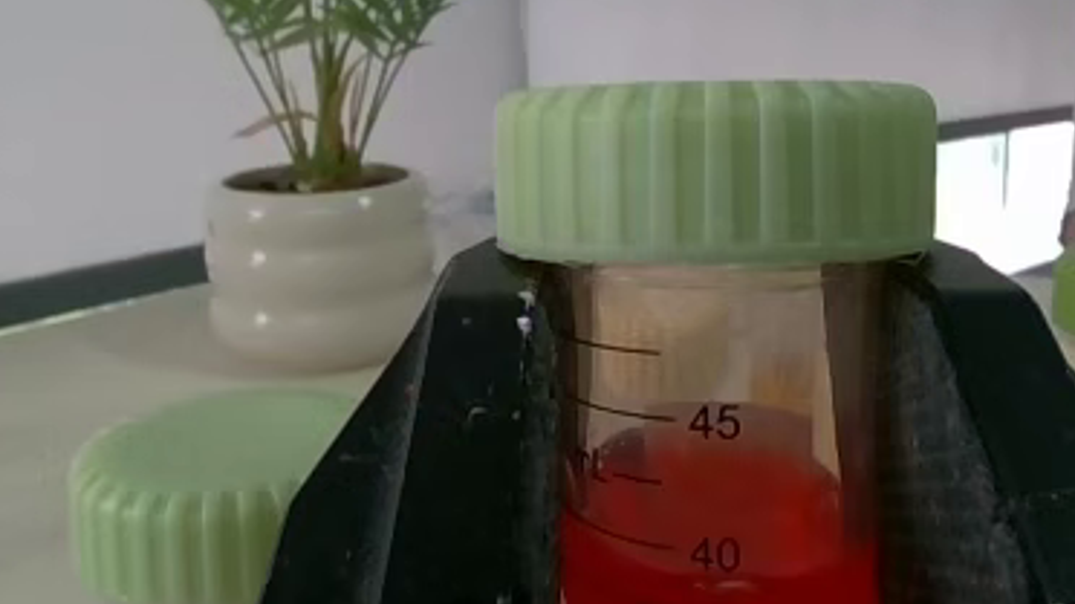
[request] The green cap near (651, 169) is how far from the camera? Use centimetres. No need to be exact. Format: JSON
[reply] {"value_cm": 7}
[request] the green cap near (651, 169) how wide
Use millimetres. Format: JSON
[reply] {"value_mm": 12}
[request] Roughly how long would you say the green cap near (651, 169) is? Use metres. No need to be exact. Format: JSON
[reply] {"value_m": 0.03}
